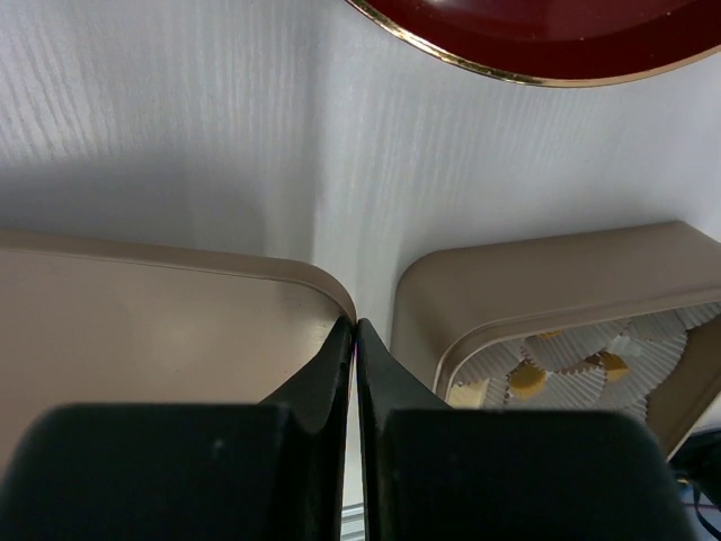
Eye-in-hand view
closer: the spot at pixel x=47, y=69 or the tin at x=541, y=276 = The spot at pixel x=47, y=69.
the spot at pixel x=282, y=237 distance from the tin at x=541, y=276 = 11.5 centimetres.
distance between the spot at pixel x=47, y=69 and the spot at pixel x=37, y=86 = 0.6 centimetres.
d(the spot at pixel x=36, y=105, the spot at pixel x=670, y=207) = 28.5 centimetres.
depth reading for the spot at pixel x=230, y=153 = 15.8 centimetres.
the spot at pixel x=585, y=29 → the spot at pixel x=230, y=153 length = 13.6 centimetres.
